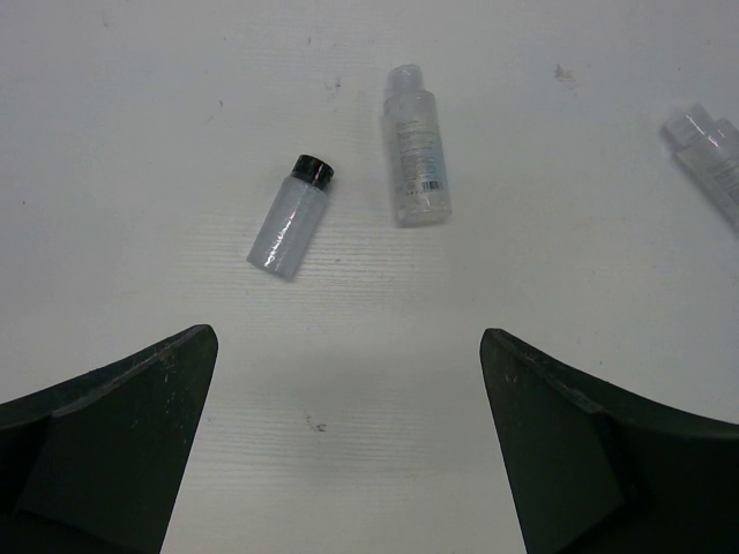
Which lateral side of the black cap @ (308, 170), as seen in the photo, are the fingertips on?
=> Right
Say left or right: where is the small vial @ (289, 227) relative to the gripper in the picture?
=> Left
